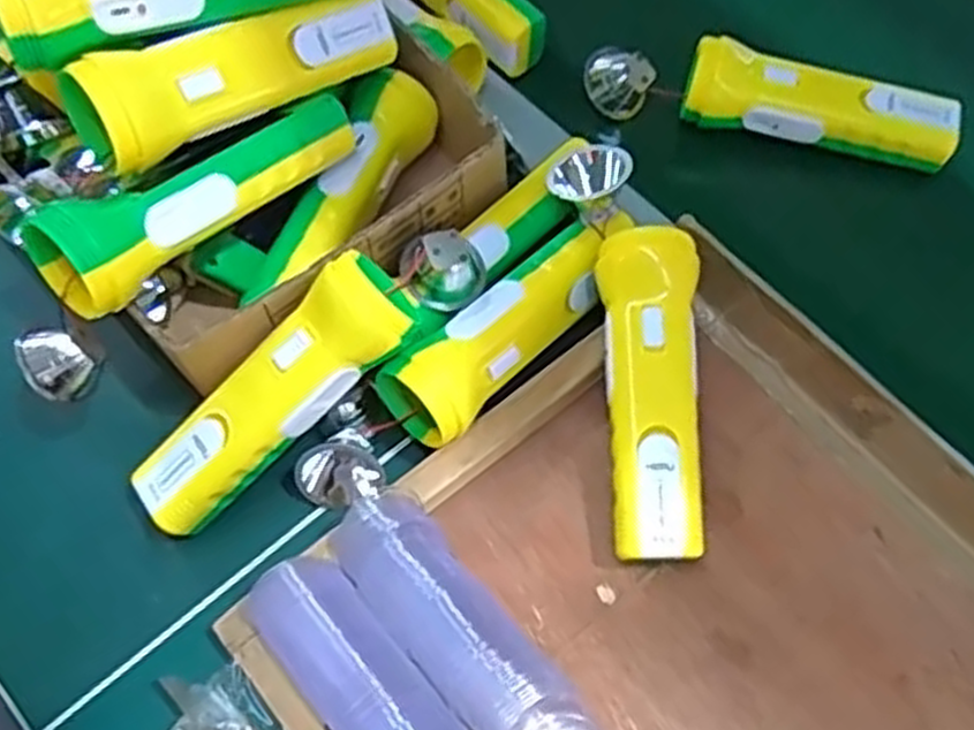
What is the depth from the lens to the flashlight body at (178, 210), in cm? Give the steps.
Edges: (37, 273), (356, 145)
Physical size parallel to the image plane ≈ 16.1 cm
Apparent size = √((356 − 37)² + (273 − 145)²) = 344 px
Focal length ≈ 910 px
Distance from the camera = focal length × physical size ÷ apparent size = 910 × 16.1 ÷ 344 = 42.6 cm
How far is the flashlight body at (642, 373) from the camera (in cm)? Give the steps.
Edges: (646, 225), (652, 560)
Physical size parallel to the image plane ≈ 16.9 cm
Apparent size = √((652 − 646)² + (560 − 225)²) = 335 px
Distance from the camera = focal length × physical size ÷ apparent size = 910 × 16.9 ÷ 335 = 45.9 cm
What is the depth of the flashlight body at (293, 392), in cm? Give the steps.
Edges: (149, 518), (391, 277)
Physical size parallel to the image plane ≈ 17.0 cm
Apparent size = √((391 − 149)² + (518 − 277)²) = 342 px
Distance from the camera = focal length × physical size ÷ apparent size = 910 × 17.0 ÷ 342 = 45.2 cm
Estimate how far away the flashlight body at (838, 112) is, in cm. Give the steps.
Edges: (688, 74), (961, 131)
Physical size parallel to the image plane ≈ 16.9 cm
Apparent size = √((961 − 688)² + (131 − 74)²) = 279 px
Distance from the camera = focal length × physical size ÷ apparent size = 910 × 16.9 ÷ 279 = 55.1 cm
